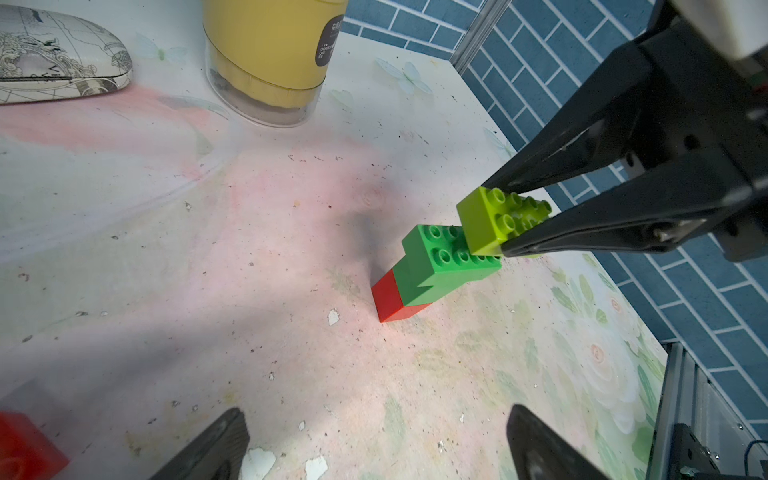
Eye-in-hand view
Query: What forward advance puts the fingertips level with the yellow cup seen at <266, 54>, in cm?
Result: Looking down the gripper's axis, the fingertips are behind the yellow cup seen at <266, 54> by 19.8 cm.
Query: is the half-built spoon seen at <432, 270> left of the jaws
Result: no
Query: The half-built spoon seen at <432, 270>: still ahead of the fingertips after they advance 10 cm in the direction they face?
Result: no
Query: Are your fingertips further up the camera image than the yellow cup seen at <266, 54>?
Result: No.
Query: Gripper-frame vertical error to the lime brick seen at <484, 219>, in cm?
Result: The TCP, moving up or down in gripper coordinates to center on the lime brick seen at <484, 219>, needs to go 4.0 cm up.
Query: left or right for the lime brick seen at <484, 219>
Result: In this image, the lime brick seen at <484, 219> sits on the gripper's right.
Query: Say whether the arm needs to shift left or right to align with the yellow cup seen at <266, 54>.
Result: To bring the tool in line with the yellow cup seen at <266, 54>, nudge it left.
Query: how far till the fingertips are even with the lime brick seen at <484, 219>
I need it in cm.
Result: For the fingertips to be even with the lime brick seen at <484, 219>, the arm must advance 7.3 cm.
